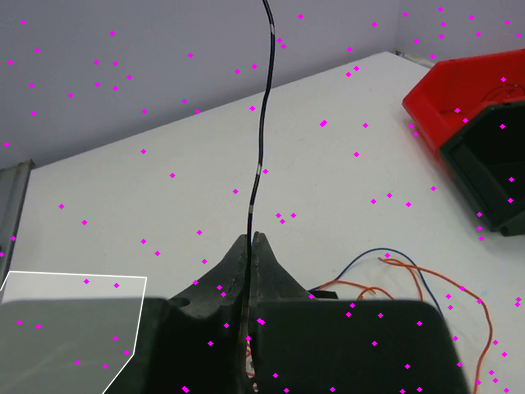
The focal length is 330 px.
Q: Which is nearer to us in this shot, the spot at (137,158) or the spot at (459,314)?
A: The spot at (459,314)
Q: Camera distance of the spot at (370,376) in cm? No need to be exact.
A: Approximately 3 centimetres
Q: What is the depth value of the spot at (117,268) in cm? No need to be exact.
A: Approximately 34 centimetres
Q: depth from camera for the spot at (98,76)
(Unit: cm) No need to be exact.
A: Approximately 50 centimetres
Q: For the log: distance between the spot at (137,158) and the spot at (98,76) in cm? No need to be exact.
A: Approximately 14 centimetres
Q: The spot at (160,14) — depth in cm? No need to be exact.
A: Approximately 49 centimetres
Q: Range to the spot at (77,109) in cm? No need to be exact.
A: Approximately 52 centimetres
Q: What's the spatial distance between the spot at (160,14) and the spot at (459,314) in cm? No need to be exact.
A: Approximately 54 centimetres
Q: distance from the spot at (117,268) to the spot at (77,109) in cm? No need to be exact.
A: Approximately 31 centimetres
